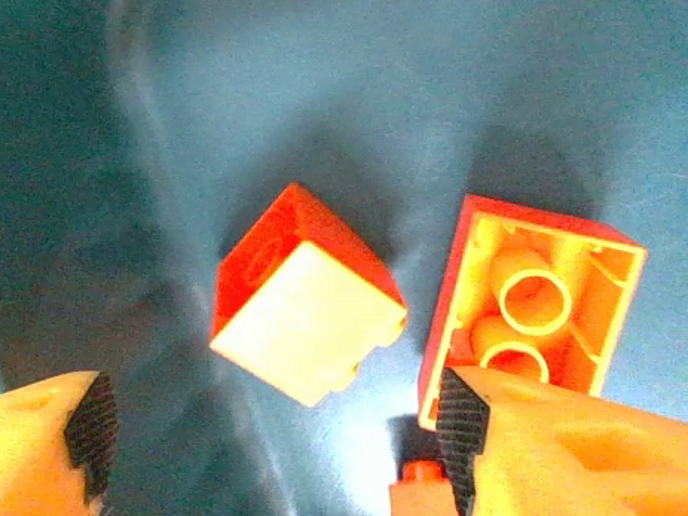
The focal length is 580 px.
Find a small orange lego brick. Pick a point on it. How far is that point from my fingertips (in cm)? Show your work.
Where the fingertips would meet: pixel (277, 396), depth ≈ 9.3 cm
Small orange lego brick: pixel (306, 298), depth ≈ 12.0 cm
Ahead = object depth − fingertip depth = 12.0 − 9.3 = 2.7 cm
Right of the fingertips ≈ 0.6 cm
Down from the fingertips ≈ -1.0 cm
Distance = √(ahead² + right² + down²) = √(2.7² + 0.6² + (-1.0)²) = 2.9 cm
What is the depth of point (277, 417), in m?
0.156
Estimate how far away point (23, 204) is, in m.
0.112
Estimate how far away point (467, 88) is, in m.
0.133
